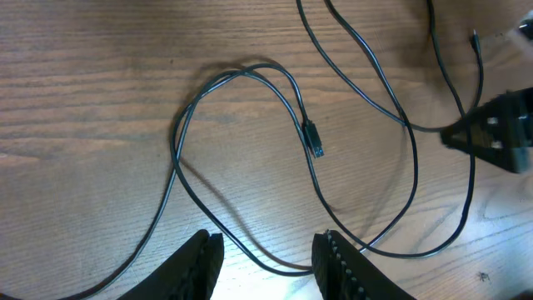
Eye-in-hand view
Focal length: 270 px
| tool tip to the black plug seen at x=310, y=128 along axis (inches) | 9 |
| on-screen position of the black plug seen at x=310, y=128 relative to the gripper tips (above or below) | above |
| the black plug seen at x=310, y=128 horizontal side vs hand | right |
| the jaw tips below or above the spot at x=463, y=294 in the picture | above |
